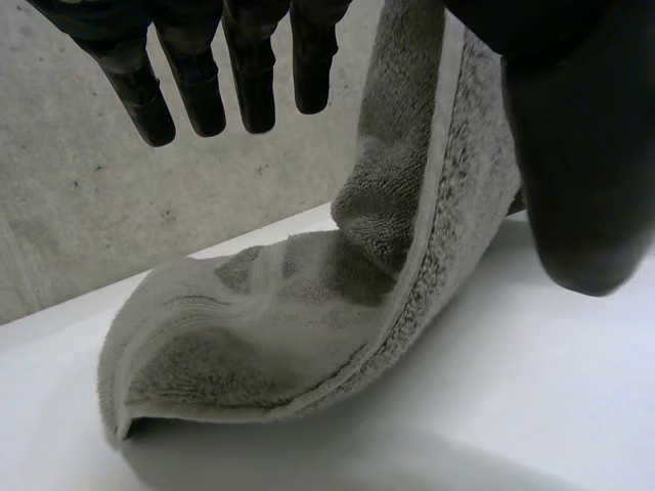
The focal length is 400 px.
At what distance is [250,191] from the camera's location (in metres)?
0.765

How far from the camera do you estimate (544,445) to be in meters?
0.169

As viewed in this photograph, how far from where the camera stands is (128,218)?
61.4cm

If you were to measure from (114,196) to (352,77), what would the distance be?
2.011ft

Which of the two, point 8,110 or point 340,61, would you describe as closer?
point 8,110

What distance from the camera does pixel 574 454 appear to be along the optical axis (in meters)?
0.164

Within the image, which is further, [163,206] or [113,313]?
[163,206]

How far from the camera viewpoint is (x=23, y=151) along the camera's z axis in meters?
0.523

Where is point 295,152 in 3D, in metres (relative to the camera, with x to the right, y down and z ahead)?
(-0.069, -0.200, 0.838)

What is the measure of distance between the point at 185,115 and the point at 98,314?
36.6 cm

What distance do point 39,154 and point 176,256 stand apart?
23.5 cm

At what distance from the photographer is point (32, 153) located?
0.529m

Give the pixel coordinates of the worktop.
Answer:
(512,389)

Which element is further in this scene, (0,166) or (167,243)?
(167,243)

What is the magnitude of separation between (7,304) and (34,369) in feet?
0.778

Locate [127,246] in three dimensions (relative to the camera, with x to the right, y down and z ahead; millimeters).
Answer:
(-309, -4, 615)

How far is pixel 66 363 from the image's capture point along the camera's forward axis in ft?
1.118

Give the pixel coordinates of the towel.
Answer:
(267, 327)

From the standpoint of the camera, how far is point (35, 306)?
534mm
